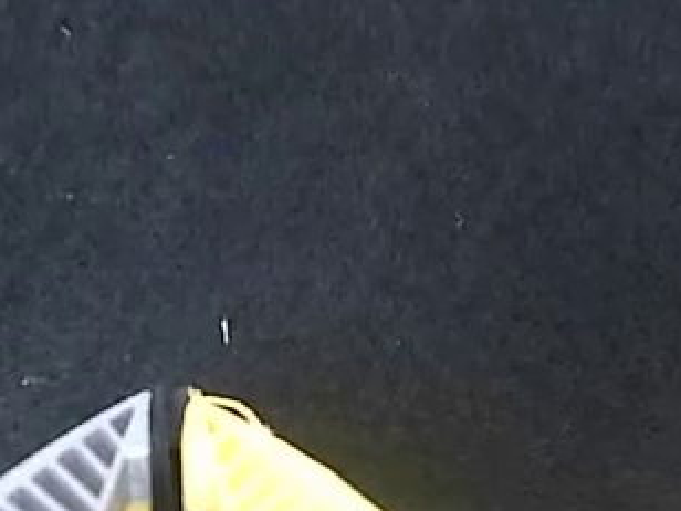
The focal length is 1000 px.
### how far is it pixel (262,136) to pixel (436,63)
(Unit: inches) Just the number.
1.4

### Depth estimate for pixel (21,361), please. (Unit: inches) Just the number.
6.1

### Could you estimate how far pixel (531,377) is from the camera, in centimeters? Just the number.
18.0

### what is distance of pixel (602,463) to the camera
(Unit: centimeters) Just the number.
18.2

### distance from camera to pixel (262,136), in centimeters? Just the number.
17.2

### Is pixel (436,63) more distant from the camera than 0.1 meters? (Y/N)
Y.

